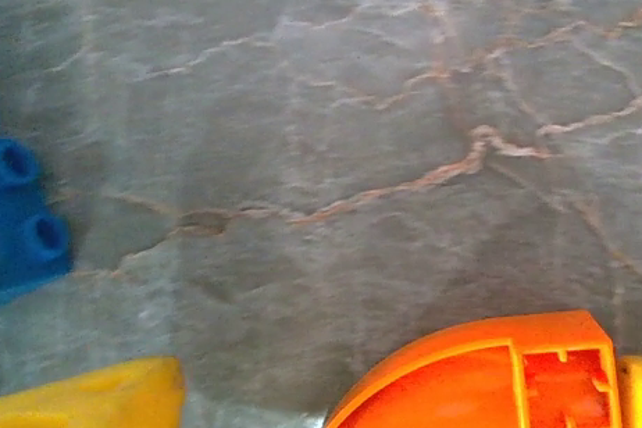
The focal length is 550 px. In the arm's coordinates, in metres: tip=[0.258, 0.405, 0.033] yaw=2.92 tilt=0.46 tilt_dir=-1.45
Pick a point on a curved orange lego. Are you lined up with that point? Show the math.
Curved orange lego: pixel (491, 418)
Where the gripper would land: (398, 383)
Error right in the image ≈ 0.016 m
Error up in the image ≈ -0.005 m
Image right, in the arm's axes = (cos(yaw), sin(yaw)) = (cos(2.92), sin(2.92)) = (-0.976, 0.220)
Image up, in the arm's axes = (-sin(yaw), cos(yaw)) = (-0.220, -0.976)
Move = error right × image right + error up × image up = 0.016 × (-0.976, 0.220) + (-0.005) × (-0.220, -0.976) = (-0.015, 0.008) m
Target = tip + move = (0.258, 0.405) + (-0.015, 0.008) = (0.243, 0.413) m
Length of the move = √((-0.015)² + 0.008²) = 0.017 m
Lined up (within 0.02 m)? 0.017 < 0.02, so yes
